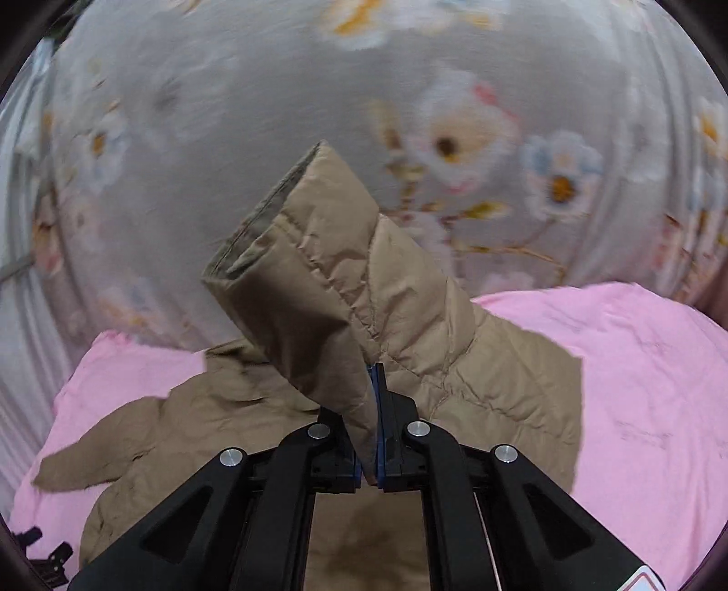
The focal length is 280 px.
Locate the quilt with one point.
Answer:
[637,363]

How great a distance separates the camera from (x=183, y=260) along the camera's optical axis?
45.2cm

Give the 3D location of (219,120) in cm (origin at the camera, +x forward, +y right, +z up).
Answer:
(32.1, -22.4, 28.2)

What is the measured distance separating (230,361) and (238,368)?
2.1 cm

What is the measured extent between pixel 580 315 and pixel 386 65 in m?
0.529

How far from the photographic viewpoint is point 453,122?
0.335 metres

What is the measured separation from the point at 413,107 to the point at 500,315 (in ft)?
1.232

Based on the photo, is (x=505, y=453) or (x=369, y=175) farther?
(x=369, y=175)

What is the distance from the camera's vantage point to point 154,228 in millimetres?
412

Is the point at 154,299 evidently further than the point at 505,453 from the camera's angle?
Yes

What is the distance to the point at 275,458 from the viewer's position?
0.062 m

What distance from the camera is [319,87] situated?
1.008 feet

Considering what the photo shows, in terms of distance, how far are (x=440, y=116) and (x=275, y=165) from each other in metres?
0.254

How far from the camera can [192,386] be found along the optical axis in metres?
0.424

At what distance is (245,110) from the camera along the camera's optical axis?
31.7 centimetres

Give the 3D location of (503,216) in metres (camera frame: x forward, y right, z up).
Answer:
(0.412, 0.229, 0.146)

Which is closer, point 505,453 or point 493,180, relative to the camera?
point 505,453

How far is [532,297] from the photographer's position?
0.465 meters
